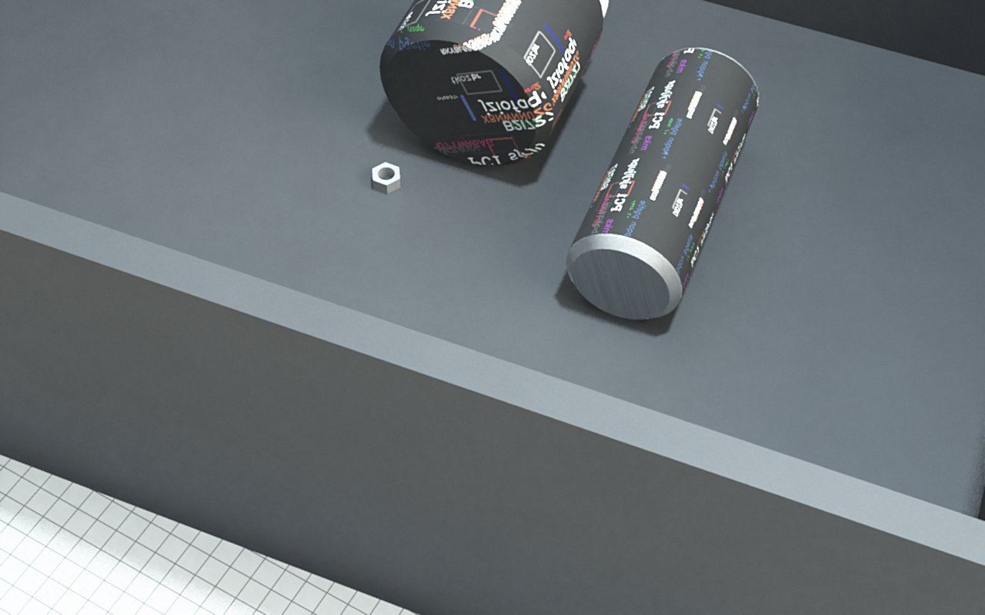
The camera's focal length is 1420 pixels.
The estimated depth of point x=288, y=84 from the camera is 72.6 centimeters.
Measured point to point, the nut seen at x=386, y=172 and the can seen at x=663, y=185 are 14.4 centimeters apart.
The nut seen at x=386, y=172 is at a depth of 68.6 centimeters.
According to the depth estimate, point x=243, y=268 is 65.3 centimeters from the camera.
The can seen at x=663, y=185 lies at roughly 61.6 centimeters from the camera.
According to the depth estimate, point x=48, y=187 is 68.1 centimeters from the camera.
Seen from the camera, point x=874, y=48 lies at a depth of 74.8 centimeters.
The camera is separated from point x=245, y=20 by 75.4 centimeters.
